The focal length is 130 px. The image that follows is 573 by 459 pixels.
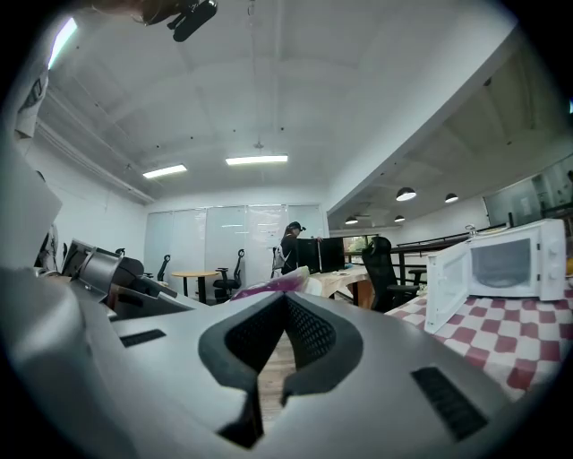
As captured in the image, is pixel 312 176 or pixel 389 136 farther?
pixel 312 176

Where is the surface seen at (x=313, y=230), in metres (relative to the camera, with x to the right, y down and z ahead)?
(0.674, 0.062, 3.457)

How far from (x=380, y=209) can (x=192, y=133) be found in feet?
22.606

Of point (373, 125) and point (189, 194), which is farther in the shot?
point (189, 194)

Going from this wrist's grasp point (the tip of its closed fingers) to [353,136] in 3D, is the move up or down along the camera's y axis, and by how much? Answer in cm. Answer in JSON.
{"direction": "up", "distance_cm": 180.9}

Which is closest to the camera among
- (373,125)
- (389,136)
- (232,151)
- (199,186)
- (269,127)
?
(389,136)

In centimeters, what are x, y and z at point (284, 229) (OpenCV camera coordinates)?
(-8.7, 1.6, 336.6)

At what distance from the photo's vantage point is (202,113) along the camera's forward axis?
6.246 feet

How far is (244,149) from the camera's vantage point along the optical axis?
2.967 meters

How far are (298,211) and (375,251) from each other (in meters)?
2.579

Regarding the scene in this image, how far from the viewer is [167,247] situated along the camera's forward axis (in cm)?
294.5

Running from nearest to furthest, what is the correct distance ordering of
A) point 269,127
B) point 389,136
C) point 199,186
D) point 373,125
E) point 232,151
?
1. point 389,136
2. point 373,125
3. point 269,127
4. point 232,151
5. point 199,186

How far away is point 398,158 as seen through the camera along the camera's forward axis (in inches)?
53.49

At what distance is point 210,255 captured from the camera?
3039 mm

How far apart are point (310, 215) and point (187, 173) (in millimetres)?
3819

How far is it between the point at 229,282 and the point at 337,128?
400.2 centimetres

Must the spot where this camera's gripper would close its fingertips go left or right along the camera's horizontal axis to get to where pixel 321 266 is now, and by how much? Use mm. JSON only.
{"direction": "right", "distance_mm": 472}

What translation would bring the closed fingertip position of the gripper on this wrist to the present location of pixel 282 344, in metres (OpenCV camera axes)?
(-0.053, 1.262, 1.148)

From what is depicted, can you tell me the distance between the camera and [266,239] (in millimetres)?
3268

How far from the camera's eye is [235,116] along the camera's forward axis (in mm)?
2143

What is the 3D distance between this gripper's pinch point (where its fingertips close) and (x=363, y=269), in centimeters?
185.8

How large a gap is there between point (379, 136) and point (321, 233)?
8.110ft

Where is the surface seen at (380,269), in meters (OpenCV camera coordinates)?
(0.846, 0.372, 1.060)

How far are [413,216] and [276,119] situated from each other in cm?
567.8

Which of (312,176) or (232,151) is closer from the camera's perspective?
(232,151)

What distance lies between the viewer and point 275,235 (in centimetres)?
331.1

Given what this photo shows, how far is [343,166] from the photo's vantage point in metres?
2.666
